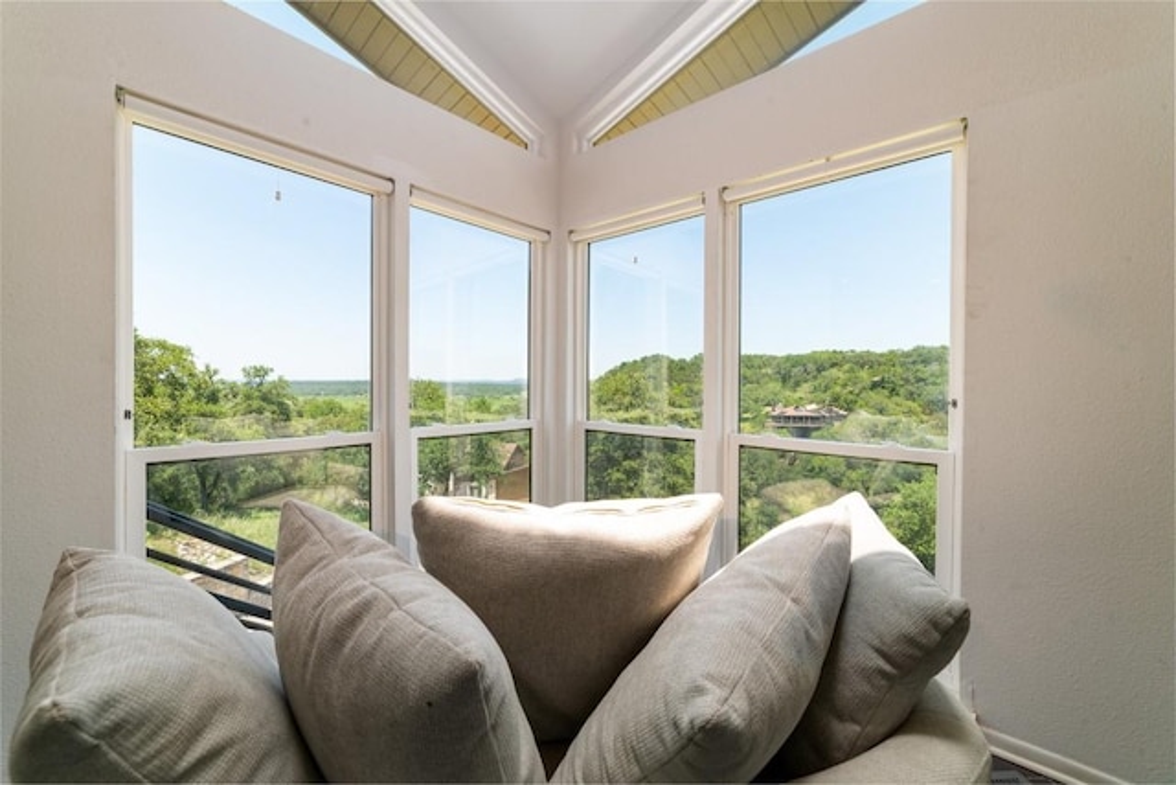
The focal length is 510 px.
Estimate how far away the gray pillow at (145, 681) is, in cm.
54.7
